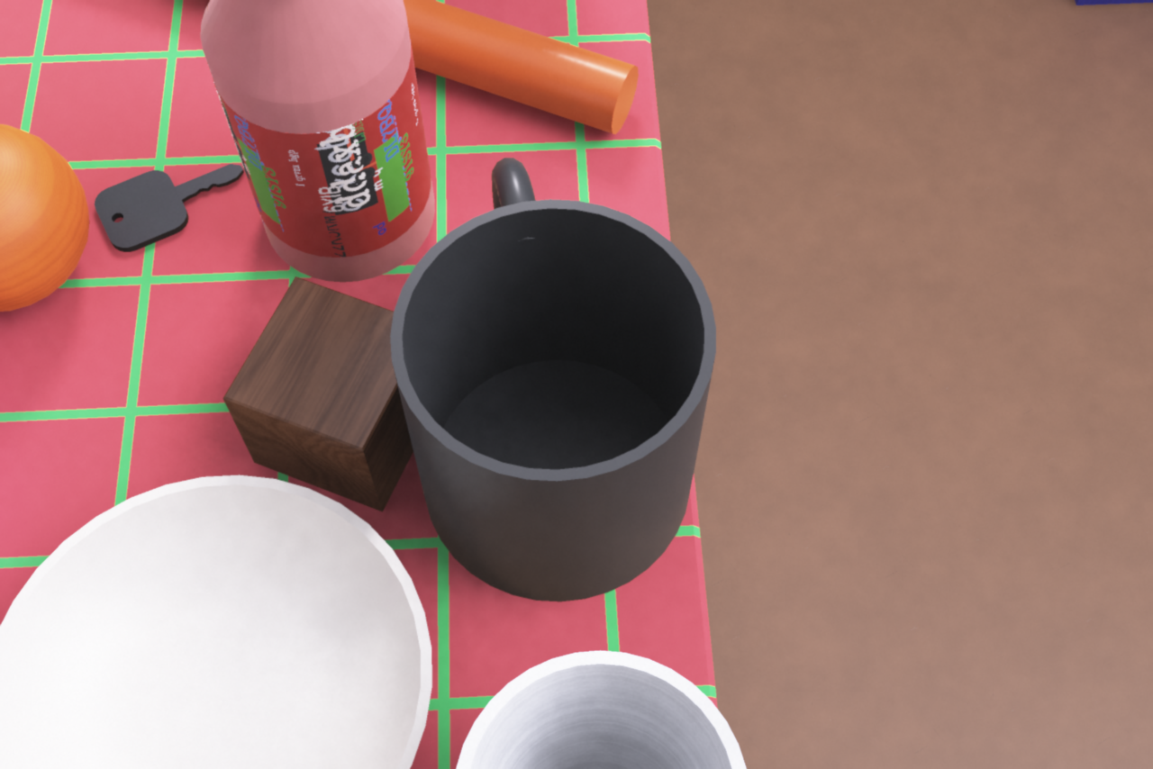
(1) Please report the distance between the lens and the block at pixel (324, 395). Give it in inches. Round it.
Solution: Its depth is about 15 inches.
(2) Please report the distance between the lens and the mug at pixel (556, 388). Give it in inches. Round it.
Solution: Its depth is about 17 inches.
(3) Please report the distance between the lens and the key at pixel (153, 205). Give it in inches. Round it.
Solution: Its depth is about 18 inches.
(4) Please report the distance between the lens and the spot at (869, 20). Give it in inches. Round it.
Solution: Its depth is about 69 inches.
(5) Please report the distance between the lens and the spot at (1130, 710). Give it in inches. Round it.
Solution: Its depth is about 53 inches.
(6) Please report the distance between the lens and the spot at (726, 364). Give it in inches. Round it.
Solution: Its depth is about 60 inches.
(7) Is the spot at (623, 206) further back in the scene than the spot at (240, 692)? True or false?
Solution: True.
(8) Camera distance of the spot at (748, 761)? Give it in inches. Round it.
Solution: Roughly 52 inches from the viewpoint.
